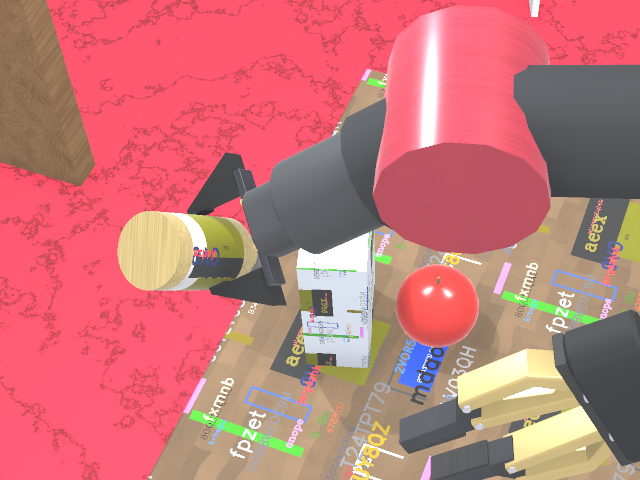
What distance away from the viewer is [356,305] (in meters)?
1.061

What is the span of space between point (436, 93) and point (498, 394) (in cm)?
20.4

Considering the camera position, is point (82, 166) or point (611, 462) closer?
point (611, 462)

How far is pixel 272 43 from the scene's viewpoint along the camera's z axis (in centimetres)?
259.6

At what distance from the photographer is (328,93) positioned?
8.192 ft

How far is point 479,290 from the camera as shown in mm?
1194

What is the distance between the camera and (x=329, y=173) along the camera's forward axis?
78.5 cm

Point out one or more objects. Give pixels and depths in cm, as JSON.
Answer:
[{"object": "box", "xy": [338, 303], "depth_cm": 106.1}]

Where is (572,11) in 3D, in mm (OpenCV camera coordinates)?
(553, -501, 2614)

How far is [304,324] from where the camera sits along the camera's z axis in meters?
1.094

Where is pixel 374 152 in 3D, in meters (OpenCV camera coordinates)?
(0.035, -0.056, 0.761)

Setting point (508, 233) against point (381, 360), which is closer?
point (508, 233)

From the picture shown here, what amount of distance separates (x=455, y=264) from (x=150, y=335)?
1.047m

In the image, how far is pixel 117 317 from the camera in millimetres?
2178

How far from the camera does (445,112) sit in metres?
0.713

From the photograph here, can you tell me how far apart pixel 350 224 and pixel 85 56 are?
6.297ft

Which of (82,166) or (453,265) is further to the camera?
(82,166)

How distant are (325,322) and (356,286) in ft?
0.219
